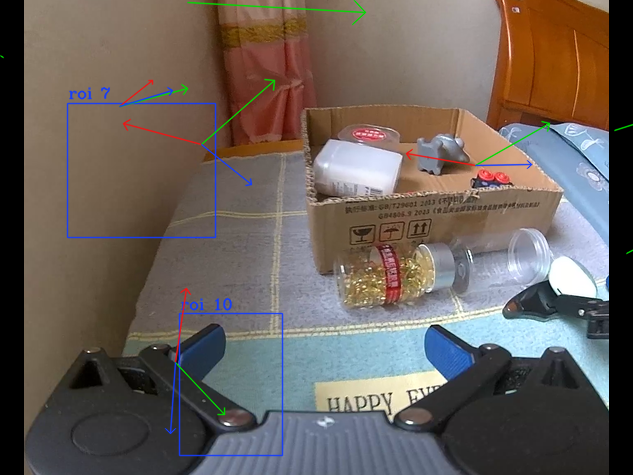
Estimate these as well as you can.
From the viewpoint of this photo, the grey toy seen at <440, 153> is 340 mm away.
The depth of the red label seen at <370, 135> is 363 mm.
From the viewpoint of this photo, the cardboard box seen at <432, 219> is 234 mm away.
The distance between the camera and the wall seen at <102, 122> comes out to 273 mm.
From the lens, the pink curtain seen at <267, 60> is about 662 mm away.
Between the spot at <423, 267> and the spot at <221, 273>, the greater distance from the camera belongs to the spot at <221, 273>.
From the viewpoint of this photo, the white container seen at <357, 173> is 291 mm away.
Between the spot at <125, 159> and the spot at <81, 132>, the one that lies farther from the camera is the spot at <125, 159>.
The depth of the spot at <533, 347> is 195 mm.
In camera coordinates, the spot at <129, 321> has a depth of 321 mm.
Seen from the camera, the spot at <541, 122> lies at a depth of 858 mm.
